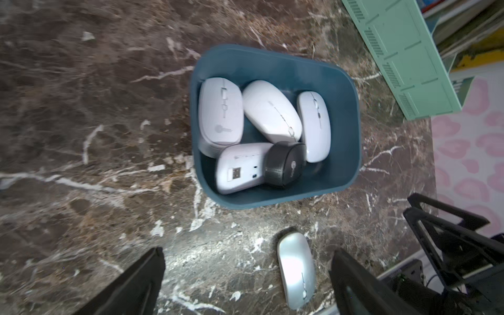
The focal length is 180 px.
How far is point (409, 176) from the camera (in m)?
0.436
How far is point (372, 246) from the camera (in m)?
0.373
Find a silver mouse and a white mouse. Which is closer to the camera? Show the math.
Silver mouse: pixel (293, 248), depth ~ 26.9 cm
White mouse: pixel (270, 112), depth ~ 24.4 cm
Comparison: 24.4 < 26.9
Closer to the camera: white mouse
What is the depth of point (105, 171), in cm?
19.5
